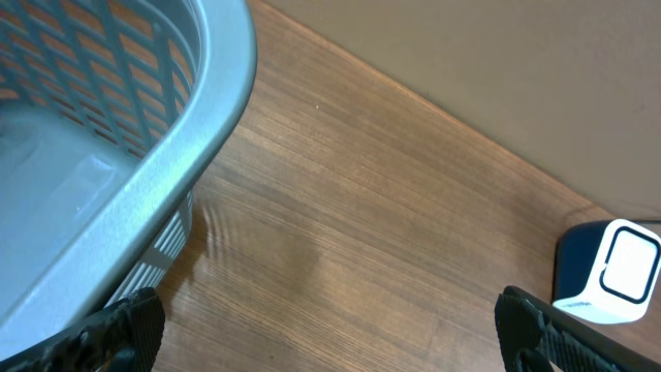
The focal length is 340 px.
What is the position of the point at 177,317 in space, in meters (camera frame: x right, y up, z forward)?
(-0.154, -0.130, 0.331)

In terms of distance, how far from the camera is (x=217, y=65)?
0.117 m

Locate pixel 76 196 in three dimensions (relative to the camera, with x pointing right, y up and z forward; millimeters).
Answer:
(-256, -10, 333)

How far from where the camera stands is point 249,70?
12.1 cm

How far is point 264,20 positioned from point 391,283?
0.397m

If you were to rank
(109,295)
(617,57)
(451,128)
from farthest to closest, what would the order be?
(451,128), (617,57), (109,295)

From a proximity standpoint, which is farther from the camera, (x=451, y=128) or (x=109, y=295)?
(x=451, y=128)

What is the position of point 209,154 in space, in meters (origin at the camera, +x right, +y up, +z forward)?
(-0.040, 0.011, 0.108)

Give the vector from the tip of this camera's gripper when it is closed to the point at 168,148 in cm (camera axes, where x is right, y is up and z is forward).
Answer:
(-5.0, 4.6, 0.9)

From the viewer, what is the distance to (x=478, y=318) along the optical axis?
0.412 m

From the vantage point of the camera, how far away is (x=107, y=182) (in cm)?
34.5

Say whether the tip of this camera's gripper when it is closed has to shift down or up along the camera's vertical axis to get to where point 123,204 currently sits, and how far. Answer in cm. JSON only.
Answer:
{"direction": "up", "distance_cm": 2.9}

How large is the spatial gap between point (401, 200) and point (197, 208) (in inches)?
9.74

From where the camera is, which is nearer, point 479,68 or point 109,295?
point 109,295

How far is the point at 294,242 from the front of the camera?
0.385 m

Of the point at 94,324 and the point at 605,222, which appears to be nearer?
the point at 94,324

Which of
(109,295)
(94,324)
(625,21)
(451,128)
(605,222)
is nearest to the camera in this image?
(94,324)

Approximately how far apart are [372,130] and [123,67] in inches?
12.33

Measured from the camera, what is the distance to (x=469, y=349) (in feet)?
1.302

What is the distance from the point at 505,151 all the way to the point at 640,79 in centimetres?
18.3

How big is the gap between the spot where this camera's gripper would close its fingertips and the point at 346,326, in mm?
300

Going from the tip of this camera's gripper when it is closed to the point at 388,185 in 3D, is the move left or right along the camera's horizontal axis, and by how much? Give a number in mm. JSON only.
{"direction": "right", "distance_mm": 75}

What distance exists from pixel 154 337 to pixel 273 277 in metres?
0.281

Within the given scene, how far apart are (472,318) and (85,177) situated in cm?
46.5

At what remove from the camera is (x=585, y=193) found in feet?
1.703

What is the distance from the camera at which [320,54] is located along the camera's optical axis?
47.9 centimetres

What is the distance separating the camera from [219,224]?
37.0 centimetres
